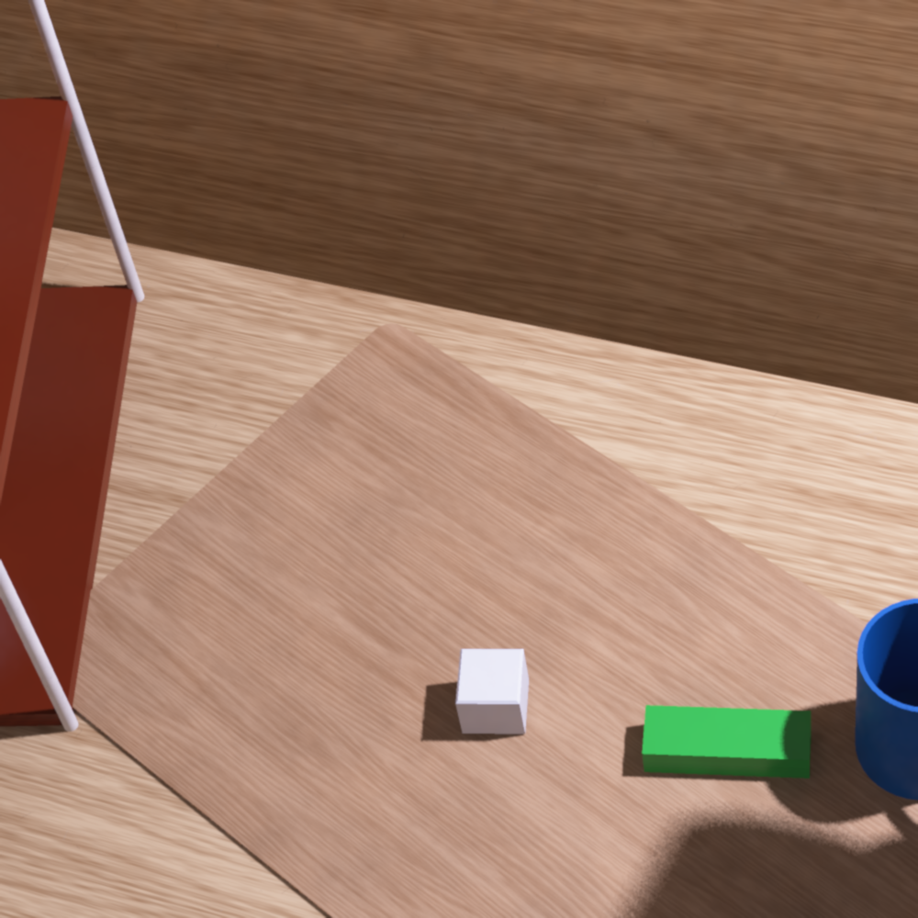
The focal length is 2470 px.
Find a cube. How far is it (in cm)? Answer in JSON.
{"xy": [492, 691], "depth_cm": 144.5}
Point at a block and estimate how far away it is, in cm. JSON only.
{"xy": [727, 741], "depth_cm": 142.6}
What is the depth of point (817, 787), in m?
1.426
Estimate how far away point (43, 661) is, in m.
1.448
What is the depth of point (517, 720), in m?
1.455
